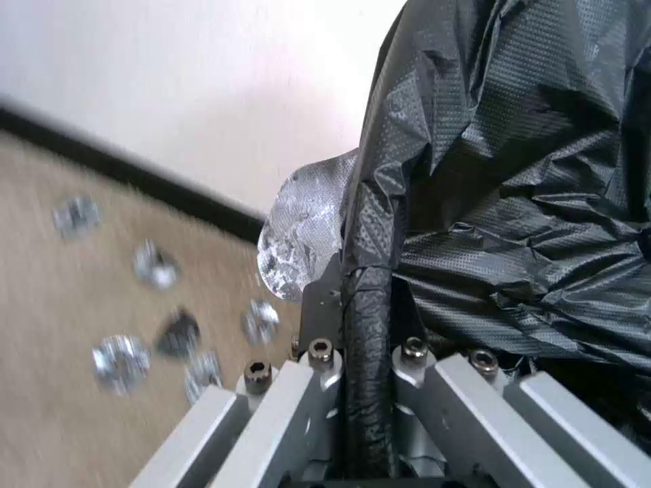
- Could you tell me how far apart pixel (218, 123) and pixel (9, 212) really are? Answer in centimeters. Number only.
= 32.0
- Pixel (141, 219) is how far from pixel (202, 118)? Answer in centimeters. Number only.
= 17.3
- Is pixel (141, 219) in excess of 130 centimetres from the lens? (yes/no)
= No
